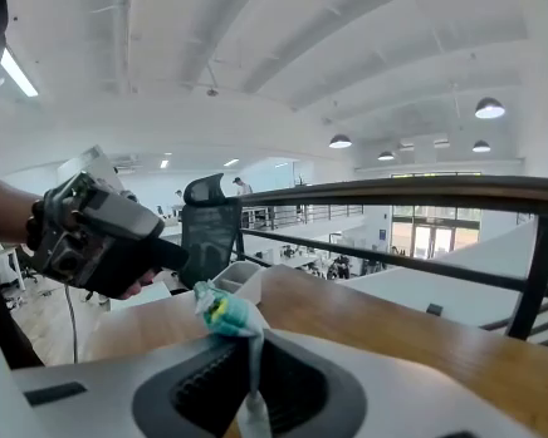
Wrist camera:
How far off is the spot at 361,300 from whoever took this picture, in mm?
It's 411 millimeters away.
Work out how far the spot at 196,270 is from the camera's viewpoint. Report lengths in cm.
About 102.7 centimeters.
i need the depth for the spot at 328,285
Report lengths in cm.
Somewhere near 50.8 centimeters.
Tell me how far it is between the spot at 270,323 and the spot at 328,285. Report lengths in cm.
It's about 22.3 centimeters.
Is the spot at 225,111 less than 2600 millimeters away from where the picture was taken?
Nope.
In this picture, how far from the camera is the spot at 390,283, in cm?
187.5 centimeters or so.
